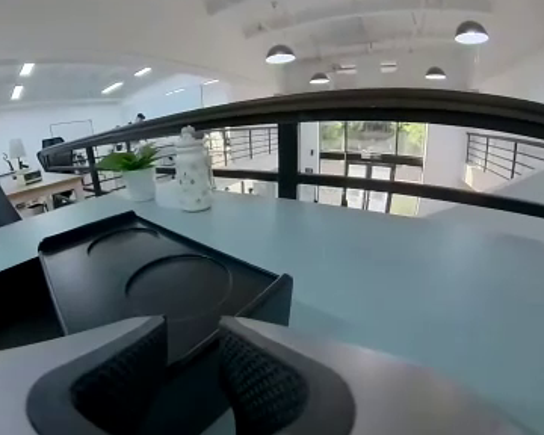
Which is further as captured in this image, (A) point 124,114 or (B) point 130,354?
(A) point 124,114

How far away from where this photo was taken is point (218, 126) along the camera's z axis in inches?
29.22

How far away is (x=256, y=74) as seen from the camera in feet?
17.32

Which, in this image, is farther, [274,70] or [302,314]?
[274,70]

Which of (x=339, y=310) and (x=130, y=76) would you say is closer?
(x=339, y=310)

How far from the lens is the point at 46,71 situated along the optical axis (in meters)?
2.48

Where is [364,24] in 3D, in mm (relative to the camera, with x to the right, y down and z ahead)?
(2258, -3866, 4061)

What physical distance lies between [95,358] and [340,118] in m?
0.67

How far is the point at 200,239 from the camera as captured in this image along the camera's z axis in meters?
0.39

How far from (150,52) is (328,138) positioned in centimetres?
457.5

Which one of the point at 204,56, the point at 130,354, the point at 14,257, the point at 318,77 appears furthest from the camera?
the point at 318,77

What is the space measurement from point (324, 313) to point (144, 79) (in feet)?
19.10

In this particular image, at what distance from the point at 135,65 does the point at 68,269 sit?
389.5 cm

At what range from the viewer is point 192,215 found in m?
0.49

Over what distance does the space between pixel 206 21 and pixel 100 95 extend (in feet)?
9.30

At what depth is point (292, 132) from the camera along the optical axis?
0.66 m

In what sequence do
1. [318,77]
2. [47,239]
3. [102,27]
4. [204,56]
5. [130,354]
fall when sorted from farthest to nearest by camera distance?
[318,77]
[204,56]
[102,27]
[47,239]
[130,354]

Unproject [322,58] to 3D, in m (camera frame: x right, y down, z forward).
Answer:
(1.482, -3.824, 5.147)

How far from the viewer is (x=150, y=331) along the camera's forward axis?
8.2 centimetres

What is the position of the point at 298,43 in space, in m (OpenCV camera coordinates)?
(0.889, -4.018, 4.752)

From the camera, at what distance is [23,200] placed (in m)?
0.79

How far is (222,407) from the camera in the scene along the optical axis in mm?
127

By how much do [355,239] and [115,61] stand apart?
3713 mm
